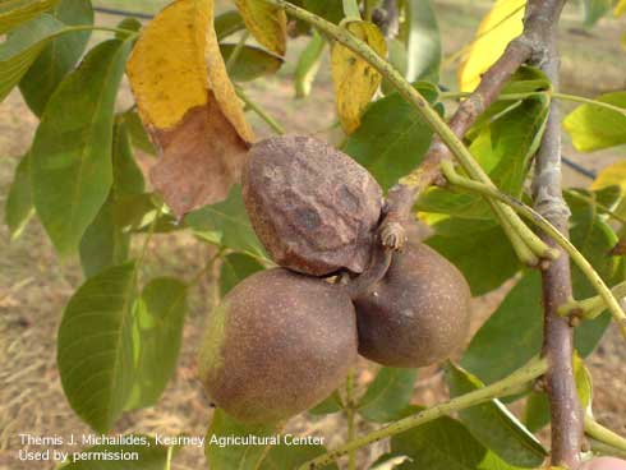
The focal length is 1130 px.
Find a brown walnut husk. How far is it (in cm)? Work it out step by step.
Position in the image: (277, 345)
Opposite edges: (211, 399), (345, 291)
Size in pixels = √((345 − 211)² + (399 − 291)²) = 172 px
Real size ≈ 5.2 cm
Distance from the camera = focal length × real size / size in pixels = 1130 × 5.2 / 172 = 34.2 cm
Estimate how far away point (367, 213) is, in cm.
35.0
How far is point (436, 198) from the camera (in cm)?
43.4
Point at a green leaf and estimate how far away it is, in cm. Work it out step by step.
Position in the image: (77, 147)
Opposite edges: (56, 249), (102, 42)
Size in pixels = √((102 − 56)² + (249 − 42)²) = 212 px
Real size ≈ 8.9 cm
Distance from the camera = focal length × real size / size in pixels = 1130 × 8.9 / 212 = 47.4 cm
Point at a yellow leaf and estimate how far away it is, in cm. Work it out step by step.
Position in the image: (355, 74)
Opposite edges: (346, 132), (364, 22)
Size in pixels = √((364 − 346)² + (132 − 22)²) = 111 px
Real size ≈ 4.0 cm
Distance from the camera = focal length × real size / size in pixels = 1130 × 4.0 / 111 = 40.7 cm
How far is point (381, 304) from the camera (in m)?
0.35
